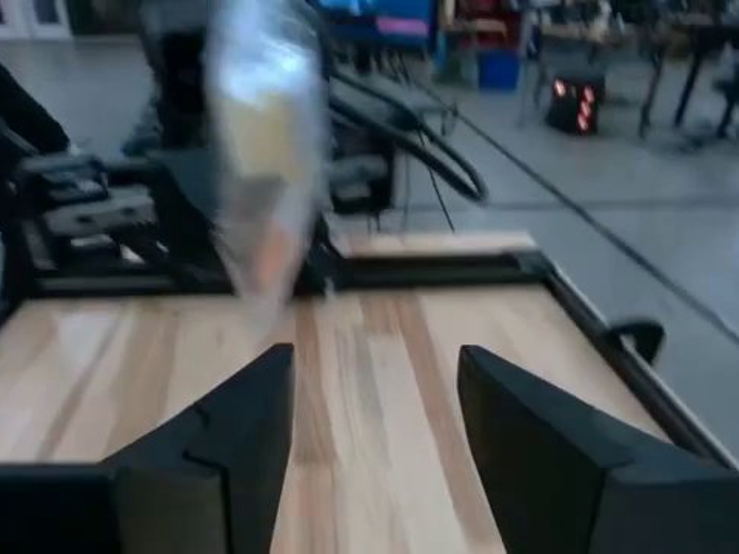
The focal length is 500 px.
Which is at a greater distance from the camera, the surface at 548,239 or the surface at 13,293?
the surface at 548,239
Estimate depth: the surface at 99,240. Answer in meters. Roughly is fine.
0.2 m
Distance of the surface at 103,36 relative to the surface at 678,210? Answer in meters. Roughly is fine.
5.5 m
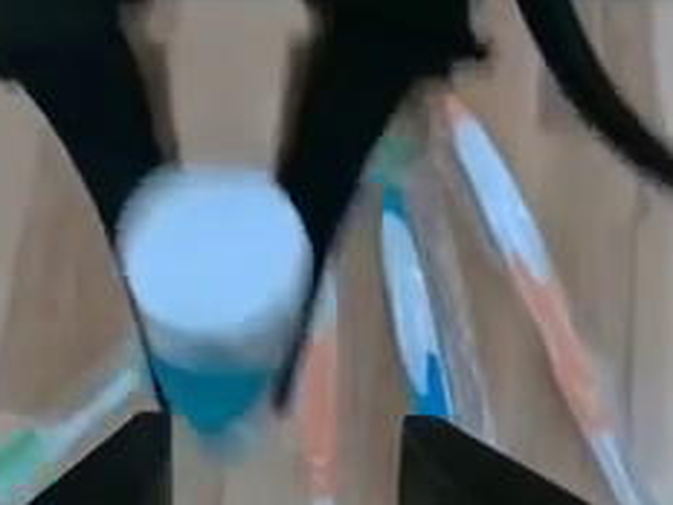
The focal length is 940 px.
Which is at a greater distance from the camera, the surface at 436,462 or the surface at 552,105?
the surface at 552,105
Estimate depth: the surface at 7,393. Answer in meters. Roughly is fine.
0.3 m
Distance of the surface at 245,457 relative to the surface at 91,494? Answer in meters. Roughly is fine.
0.2 m
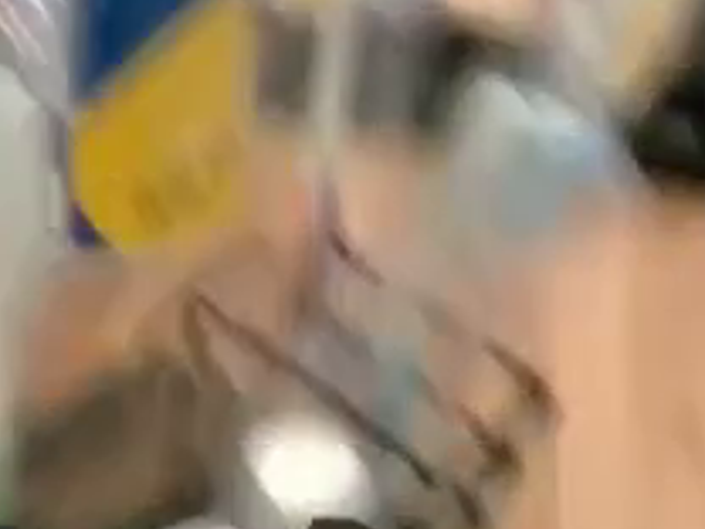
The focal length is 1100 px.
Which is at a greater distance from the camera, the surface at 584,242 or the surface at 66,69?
the surface at 584,242
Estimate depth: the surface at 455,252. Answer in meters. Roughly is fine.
0.2 m
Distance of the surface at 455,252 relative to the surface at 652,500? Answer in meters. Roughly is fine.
0.2 m
